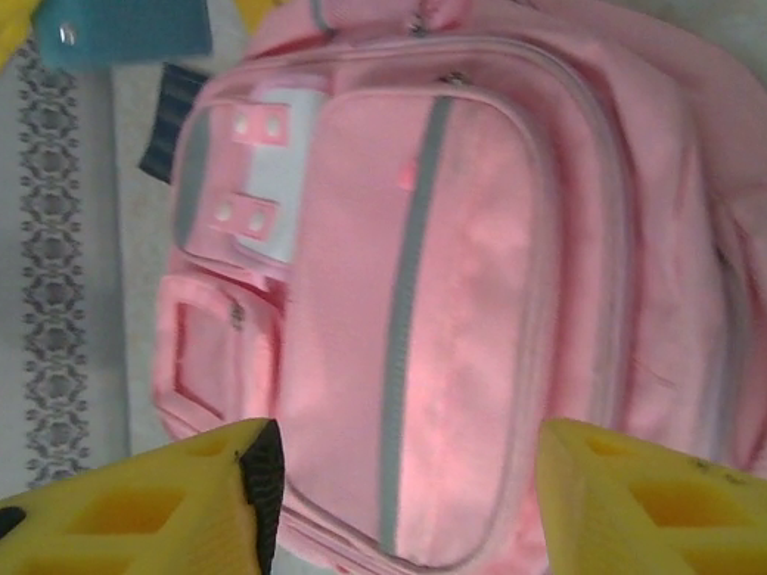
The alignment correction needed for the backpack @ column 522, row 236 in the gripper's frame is 0.045 m to the right and 0.035 m down.
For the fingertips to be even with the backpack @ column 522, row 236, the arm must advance 0.138 m.
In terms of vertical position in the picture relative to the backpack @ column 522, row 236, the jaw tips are further down.
